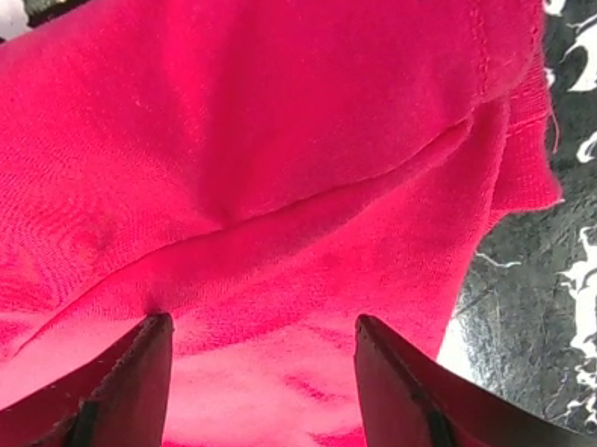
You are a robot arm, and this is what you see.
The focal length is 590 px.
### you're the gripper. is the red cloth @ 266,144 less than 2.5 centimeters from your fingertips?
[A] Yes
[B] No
B

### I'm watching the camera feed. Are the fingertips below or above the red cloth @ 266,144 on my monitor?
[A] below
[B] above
A

